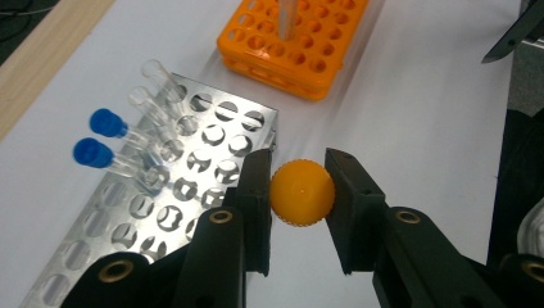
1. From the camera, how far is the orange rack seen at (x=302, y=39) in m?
0.288
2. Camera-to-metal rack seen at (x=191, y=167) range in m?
0.211
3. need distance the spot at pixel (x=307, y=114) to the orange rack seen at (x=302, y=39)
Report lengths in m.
0.079
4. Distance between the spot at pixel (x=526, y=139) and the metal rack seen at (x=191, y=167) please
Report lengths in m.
0.485
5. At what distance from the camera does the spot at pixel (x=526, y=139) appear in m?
0.411
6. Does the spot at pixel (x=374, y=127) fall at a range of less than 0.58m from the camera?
yes
